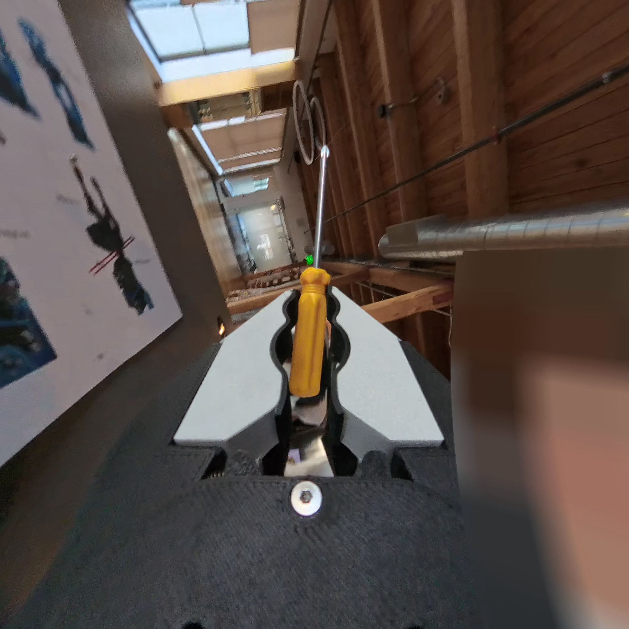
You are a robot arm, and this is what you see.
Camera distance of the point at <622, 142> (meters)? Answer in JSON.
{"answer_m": 1.567}

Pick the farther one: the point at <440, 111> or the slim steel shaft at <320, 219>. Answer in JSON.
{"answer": "point at <440, 111>"}

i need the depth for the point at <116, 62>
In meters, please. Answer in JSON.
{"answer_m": 0.227}

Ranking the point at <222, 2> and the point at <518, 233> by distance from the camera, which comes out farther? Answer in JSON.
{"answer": "point at <222, 2>"}

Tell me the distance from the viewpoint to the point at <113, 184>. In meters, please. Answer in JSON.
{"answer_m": 0.164}

